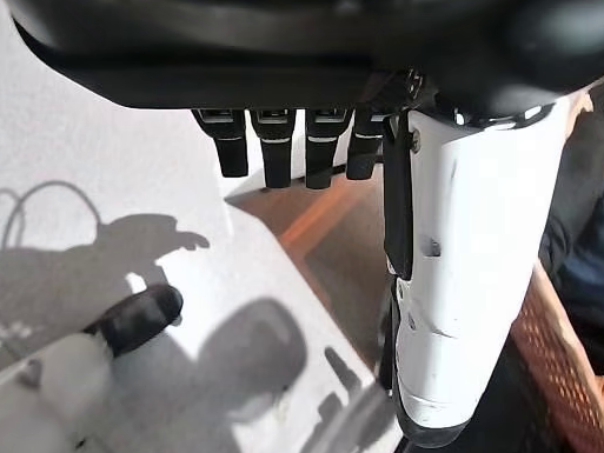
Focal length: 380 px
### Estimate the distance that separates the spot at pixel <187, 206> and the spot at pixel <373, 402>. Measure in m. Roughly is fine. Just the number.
0.45

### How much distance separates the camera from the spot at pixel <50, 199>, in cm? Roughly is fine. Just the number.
50

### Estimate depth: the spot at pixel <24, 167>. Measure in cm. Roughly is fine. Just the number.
49

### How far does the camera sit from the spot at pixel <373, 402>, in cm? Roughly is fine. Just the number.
66

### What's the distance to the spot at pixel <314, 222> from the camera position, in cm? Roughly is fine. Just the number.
67

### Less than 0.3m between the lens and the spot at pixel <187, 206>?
No.

